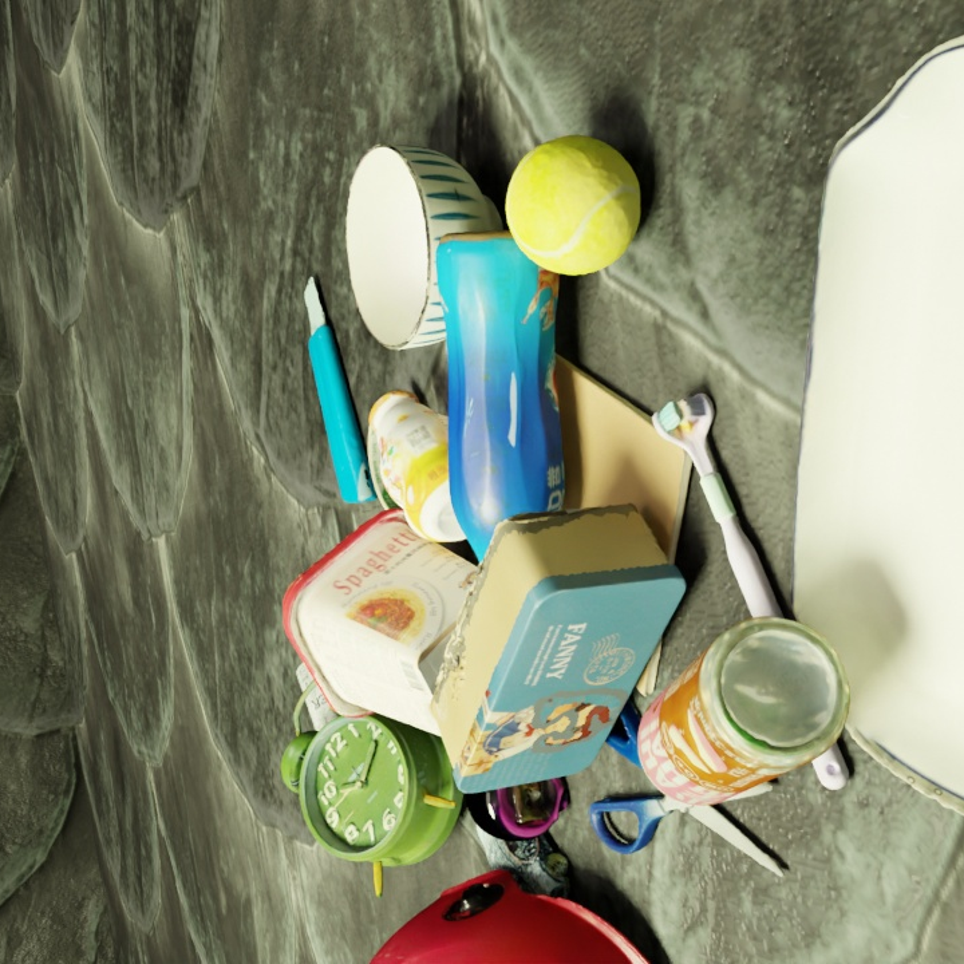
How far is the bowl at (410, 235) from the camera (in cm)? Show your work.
Edges: (420, 148), (420, 347)
Real size ≈ 11.8 cm
Size in pixels = 347 - 148 = 199 px
Focal length ≈ 1230 px
Depth = focal length * real size / size in pixels = 1230 * 11.8 / 199 = 72.9 cm
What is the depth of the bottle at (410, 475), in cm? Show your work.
Edges: (406, 391), (429, 540)
Real size ≈ 9.3 cm
Size in pixels = sqrt((429 - 406)^2 + (540 - 391)^2) = 151 px
Depth = focal length * real size / size in pixels = 1230 * 9.3 / 151 = 75.8 cm
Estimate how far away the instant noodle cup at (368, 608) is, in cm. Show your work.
Edges: (396, 509), (351, 716)
Real size ≈ 13.1 cm
Size in pixels = sqrt((396 - 351)^2 + (716 - 509)^2) = 212 px
Depth = focal length * real size / size in pixels = 1230 * 13.1 / 212 = 76.0 cm
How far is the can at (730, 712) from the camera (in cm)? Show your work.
Edges: (641, 762), (840, 663)
Real size ≈ 9.4 cm
Size in pixels = sqrt((840 - 641)^2 + (762 - 663)^2) = 222 px
Depth = focal length * real size / size in pixels = 1230 * 9.4 / 222 = 52.1 cm
